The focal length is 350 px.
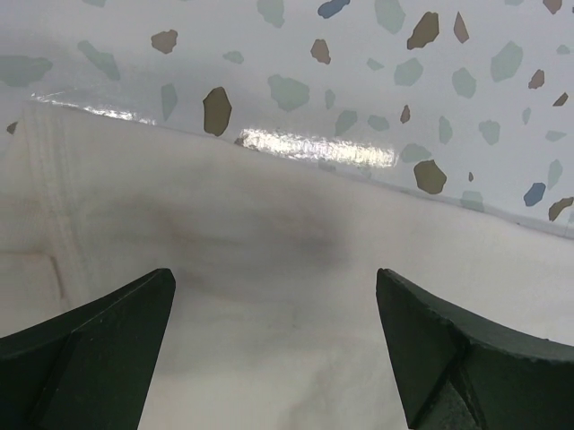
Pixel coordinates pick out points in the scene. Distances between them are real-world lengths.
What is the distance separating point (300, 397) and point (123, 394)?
4.70 inches

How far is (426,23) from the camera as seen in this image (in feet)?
0.536

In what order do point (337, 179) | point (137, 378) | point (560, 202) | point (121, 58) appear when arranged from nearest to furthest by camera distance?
point (137, 378)
point (121, 58)
point (337, 179)
point (560, 202)

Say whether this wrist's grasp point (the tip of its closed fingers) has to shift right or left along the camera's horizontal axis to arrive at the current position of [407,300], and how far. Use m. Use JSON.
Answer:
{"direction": "right", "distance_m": 0.044}

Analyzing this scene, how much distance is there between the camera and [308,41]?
15.4 cm

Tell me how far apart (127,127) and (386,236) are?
0.439 feet

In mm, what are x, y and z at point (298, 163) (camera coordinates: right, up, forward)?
(3, 26, 165)

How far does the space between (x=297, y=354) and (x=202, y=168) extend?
11.0 cm

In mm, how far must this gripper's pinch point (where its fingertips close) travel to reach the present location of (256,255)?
26

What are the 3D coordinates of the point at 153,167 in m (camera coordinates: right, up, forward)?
(-0.061, 0.022, 0.152)

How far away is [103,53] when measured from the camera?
138mm

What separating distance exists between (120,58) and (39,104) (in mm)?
37

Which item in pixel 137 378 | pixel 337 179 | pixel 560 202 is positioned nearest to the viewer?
pixel 137 378

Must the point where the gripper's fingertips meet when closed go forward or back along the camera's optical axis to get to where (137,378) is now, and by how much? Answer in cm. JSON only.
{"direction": "back", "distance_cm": 3.7}

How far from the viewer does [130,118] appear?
0.477 feet

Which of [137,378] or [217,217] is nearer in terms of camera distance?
[137,378]

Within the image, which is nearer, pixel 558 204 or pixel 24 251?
pixel 24 251

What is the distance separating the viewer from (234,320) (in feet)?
0.580

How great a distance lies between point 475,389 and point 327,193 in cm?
11.4

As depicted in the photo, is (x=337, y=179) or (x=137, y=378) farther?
(x=337, y=179)

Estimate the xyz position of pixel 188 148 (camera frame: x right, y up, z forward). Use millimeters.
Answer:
(-46, 31, 153)

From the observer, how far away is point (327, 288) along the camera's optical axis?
0.604 ft

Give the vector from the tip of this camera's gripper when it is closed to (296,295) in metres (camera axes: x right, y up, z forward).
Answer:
(0.010, -0.016, 0.033)

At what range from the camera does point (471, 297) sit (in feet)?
0.680

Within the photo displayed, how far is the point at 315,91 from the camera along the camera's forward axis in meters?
0.160

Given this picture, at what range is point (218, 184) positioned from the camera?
0.523ft

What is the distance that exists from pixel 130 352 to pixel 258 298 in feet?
0.253
